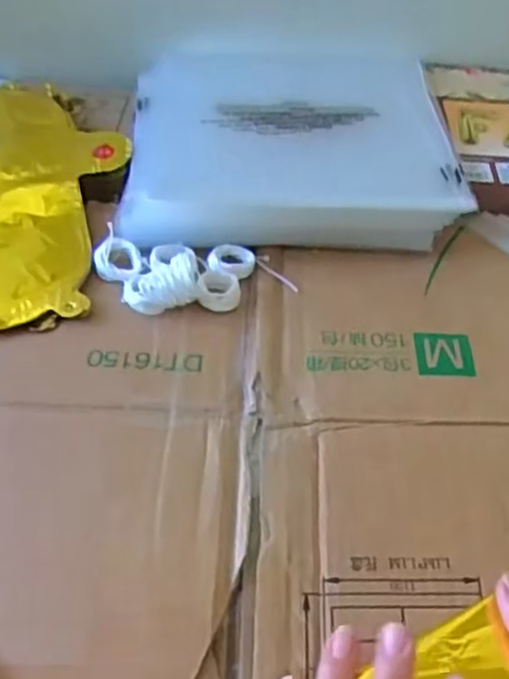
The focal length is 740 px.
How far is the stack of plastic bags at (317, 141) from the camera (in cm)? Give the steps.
Endpoints: (121, 196), (476, 203)
True size ~ 26.4 cm
Size in pixels = sqrt((476 - 121)**2 + (203 - 196)**2) = 355 px
Distance from the camera = focal length * true size / size in pixels = 740 * 26.4 / 355 = 55.0 cm
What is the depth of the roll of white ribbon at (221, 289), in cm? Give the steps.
Endpoints: (197, 291), (241, 291)
True size ~ 2.6 cm
Size in pixels = 241 - 197 = 44 px
Distance from the camera = focal length * true size / size in pixels = 740 * 2.6 / 44 = 43.7 cm
